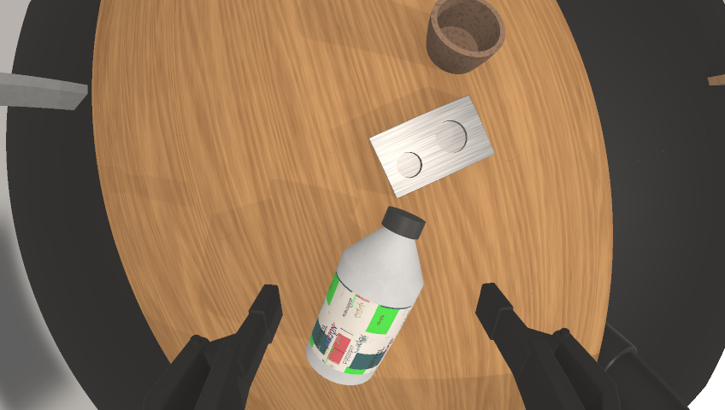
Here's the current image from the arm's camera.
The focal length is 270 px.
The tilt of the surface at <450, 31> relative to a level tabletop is 1°.
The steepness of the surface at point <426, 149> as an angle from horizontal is 0°.
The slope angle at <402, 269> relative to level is 40°.
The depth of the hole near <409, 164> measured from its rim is 0.011m.
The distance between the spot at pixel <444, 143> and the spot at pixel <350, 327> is 0.157m.
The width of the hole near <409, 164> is 0.020m.
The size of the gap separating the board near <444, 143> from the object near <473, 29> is 0.021m.
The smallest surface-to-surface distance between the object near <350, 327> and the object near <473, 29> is 0.121m.
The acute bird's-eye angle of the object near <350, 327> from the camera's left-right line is 69°.
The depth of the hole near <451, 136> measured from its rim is 0.005m.
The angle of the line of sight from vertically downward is 10°.
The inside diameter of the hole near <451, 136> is 0.026m.
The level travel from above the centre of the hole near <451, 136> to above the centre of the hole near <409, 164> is 0.041m.
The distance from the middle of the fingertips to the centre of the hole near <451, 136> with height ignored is 0.107m.
